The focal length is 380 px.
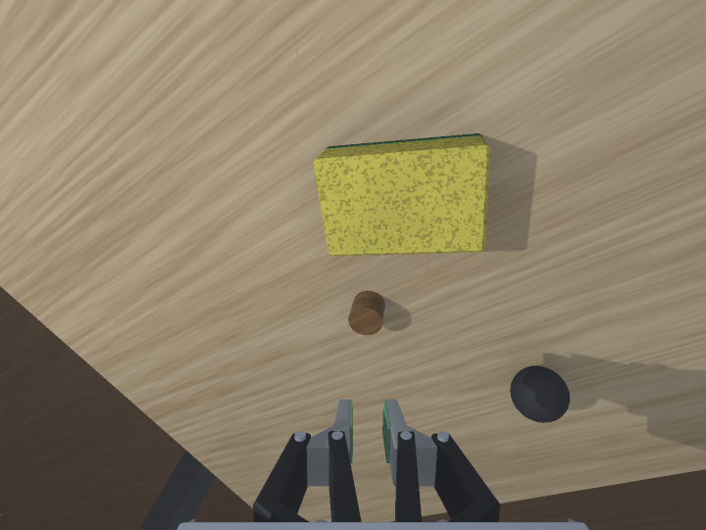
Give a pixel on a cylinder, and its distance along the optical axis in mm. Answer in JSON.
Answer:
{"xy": [367, 313], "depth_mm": 290}

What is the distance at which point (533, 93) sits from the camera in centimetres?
22.1

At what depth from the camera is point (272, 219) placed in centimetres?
29.0

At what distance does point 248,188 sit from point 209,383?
225 millimetres

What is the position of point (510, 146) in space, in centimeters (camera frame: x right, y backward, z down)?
(9.8, -23.7, -7.3)

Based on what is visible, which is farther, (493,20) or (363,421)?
(363,421)

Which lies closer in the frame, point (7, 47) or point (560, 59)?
point (560, 59)

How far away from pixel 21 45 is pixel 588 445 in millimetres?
549

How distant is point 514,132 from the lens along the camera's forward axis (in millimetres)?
233

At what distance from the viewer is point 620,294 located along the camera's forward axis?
27.4 cm

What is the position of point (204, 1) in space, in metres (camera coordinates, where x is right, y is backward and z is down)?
(-0.088, -0.225, -0.155)

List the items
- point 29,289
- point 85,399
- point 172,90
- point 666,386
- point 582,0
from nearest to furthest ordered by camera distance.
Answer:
point 582,0, point 172,90, point 666,386, point 29,289, point 85,399

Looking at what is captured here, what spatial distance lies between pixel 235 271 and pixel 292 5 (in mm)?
195

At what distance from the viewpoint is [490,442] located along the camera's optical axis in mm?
372

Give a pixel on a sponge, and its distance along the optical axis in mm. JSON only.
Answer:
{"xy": [405, 195], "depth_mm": 227}

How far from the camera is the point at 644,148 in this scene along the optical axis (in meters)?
0.226

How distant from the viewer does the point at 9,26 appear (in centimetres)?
25.1

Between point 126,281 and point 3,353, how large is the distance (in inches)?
70.26

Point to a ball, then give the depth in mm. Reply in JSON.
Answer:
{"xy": [539, 394], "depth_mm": 285}

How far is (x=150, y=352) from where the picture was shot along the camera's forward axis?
388 millimetres
